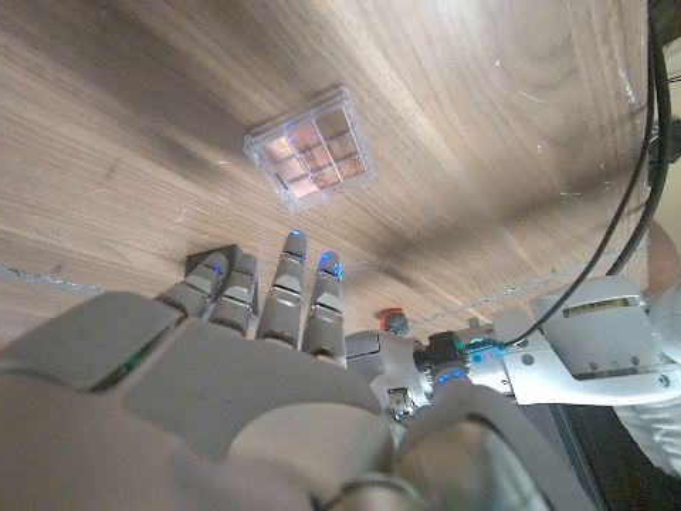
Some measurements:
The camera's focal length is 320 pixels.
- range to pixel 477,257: 39.2 cm
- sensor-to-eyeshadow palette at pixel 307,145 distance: 21.0 cm
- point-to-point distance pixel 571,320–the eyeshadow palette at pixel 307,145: 23.5 cm
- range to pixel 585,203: 33.3 cm
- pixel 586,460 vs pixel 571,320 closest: pixel 571,320
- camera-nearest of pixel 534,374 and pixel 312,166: pixel 312,166
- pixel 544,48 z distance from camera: 19.5 cm
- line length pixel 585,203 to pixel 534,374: 16.8 cm
